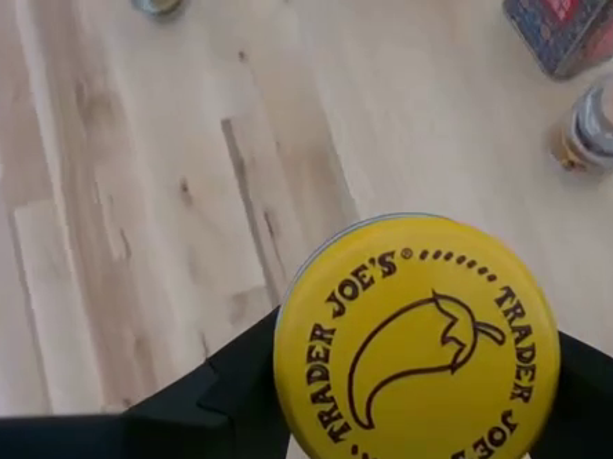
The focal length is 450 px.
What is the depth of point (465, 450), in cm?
7.4
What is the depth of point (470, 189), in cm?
25.5
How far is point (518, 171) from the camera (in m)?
0.26
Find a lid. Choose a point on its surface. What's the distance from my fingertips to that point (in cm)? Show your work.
Where the fingertips would meet: at (405, 328), depth ≈ 10.9 cm
Lid: at (417, 345), depth ≈ 7.3 cm
Ahead = object depth - fingertip depth = 7.3 - 10.9 = -3.6 cm
Right of the fingertips ≈ -0.2 cm
Down from the fingertips ≈ -0.3 cm
Distance = √(ahead² + right² + down²) = √((-3.6)² + (-0.2)² + (-0.3)²) = 3.6 cm
